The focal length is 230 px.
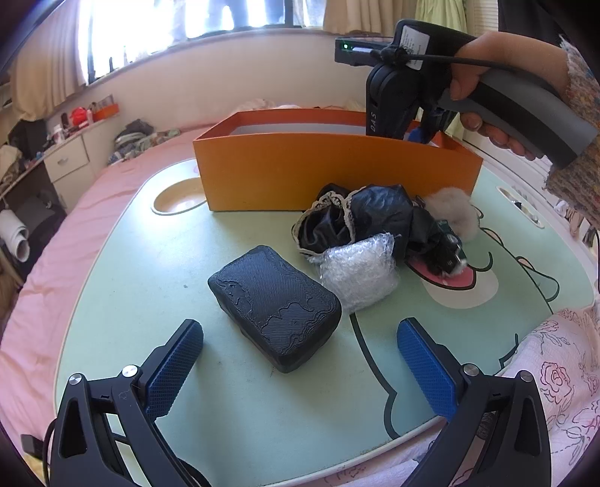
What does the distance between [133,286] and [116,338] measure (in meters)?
0.046

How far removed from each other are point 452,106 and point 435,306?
6.02 inches

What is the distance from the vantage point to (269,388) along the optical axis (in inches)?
4.09

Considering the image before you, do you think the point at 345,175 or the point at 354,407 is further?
the point at 345,175

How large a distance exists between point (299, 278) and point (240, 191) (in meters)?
0.113

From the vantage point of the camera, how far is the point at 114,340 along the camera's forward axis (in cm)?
11.8

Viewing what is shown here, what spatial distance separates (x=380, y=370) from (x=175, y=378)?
102 millimetres

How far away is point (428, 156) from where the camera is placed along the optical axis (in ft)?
0.491

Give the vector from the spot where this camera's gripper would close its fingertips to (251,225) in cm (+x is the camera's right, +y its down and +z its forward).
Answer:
(-3.6, -6.0, 6.4)

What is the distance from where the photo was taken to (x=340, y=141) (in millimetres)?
154

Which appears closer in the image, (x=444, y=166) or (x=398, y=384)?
(x=398, y=384)

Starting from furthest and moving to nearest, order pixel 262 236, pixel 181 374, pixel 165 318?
pixel 262 236
pixel 165 318
pixel 181 374

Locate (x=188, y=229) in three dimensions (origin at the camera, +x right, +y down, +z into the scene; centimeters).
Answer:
(-9.6, -2.3, 19.6)

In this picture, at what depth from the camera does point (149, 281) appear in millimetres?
154

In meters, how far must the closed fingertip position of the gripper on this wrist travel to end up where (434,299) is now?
0.095

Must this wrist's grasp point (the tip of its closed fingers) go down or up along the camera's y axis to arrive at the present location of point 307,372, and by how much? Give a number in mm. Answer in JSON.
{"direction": "down", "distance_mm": 26}

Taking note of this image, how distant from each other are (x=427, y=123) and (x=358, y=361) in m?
0.187

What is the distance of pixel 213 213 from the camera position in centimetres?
21.1

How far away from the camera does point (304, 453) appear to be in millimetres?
78

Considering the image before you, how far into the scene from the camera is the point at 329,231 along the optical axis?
143mm

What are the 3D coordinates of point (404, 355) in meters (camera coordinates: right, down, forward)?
(0.059, 0.054, 0.106)

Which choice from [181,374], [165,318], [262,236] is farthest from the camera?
[262,236]

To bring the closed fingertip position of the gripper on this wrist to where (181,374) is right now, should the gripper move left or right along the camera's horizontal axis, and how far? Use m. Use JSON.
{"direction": "left", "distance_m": 0.053}

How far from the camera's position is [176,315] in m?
0.134

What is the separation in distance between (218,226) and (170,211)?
2.88 inches

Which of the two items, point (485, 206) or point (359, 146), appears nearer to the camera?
point (359, 146)

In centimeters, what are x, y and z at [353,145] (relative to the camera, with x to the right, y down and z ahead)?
(4.4, -8.0, 15.4)
